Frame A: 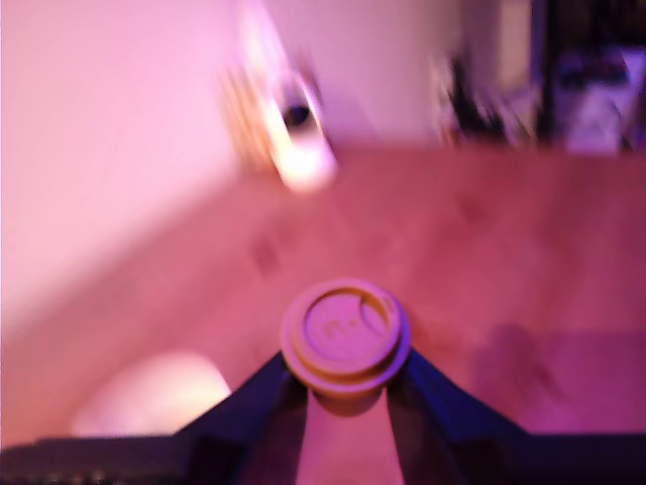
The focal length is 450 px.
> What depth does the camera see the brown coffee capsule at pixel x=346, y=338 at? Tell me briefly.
108 mm.
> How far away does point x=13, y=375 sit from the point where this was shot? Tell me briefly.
Around 427 mm.
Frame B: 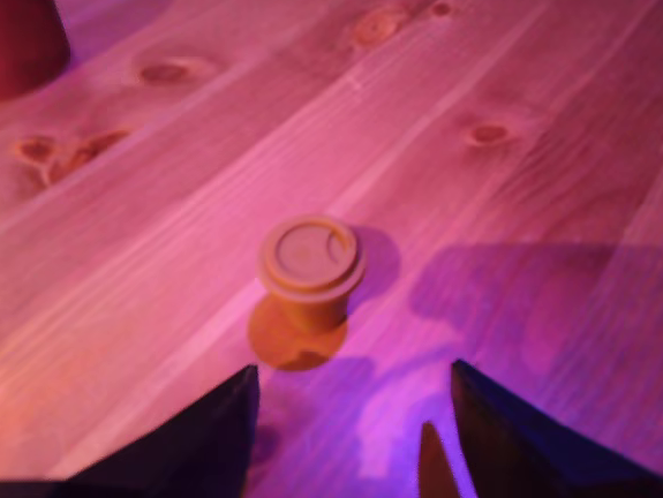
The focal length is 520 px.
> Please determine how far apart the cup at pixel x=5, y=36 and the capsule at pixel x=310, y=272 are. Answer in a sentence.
I'd say 179 mm.
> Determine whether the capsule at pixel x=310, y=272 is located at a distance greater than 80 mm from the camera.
yep
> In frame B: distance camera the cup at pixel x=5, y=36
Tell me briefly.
220 mm or so.
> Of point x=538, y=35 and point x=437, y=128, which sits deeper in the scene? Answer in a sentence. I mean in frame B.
My answer is point x=538, y=35.
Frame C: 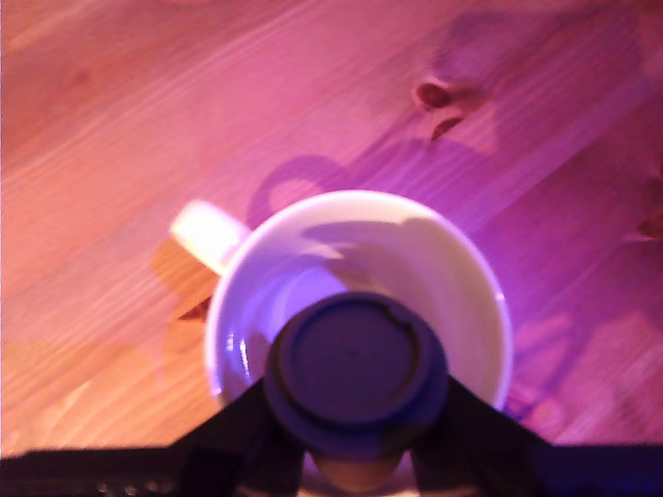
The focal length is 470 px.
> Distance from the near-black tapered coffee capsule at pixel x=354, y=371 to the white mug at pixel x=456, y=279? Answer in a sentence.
I'd say 68 mm.
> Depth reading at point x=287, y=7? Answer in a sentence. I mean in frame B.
It's about 288 mm away.
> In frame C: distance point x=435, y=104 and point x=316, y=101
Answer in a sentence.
They're about 59 mm apart.
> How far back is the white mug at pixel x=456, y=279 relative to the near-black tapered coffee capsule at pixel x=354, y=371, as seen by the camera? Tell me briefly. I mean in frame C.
Looks like 58 mm.
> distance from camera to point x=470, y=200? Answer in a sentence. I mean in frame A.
The depth is 496 mm.
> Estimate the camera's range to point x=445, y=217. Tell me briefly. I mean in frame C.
About 219 mm.
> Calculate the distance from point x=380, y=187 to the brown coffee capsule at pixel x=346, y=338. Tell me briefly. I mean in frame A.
Straight line: 471 mm.
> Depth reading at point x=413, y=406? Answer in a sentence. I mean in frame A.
That's 90 mm.
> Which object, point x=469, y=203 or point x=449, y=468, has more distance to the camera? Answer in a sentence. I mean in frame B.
Point x=469, y=203 is the farther one.
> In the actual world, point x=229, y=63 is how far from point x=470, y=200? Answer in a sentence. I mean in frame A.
I'd say 429 mm.
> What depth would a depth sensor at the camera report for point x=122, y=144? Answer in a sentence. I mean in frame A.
I'd say 584 mm.
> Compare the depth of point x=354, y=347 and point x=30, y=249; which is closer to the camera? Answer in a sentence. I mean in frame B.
It looks like point x=354, y=347 is nearer.
